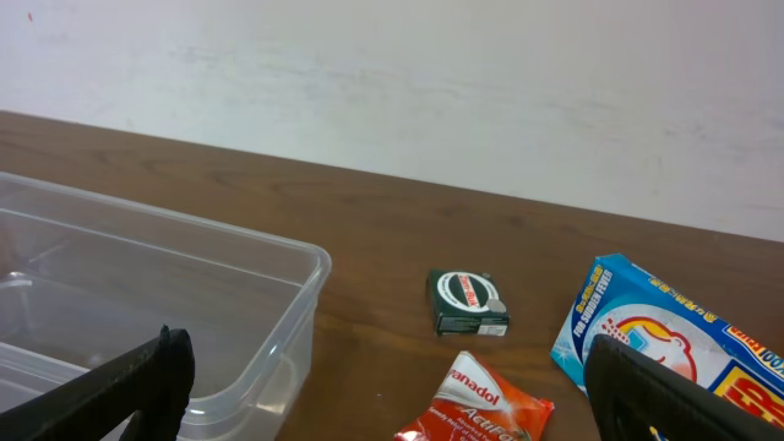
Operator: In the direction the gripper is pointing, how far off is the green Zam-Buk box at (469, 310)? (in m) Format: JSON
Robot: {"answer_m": 0.203}
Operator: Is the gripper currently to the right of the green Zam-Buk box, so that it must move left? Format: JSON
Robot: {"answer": false}
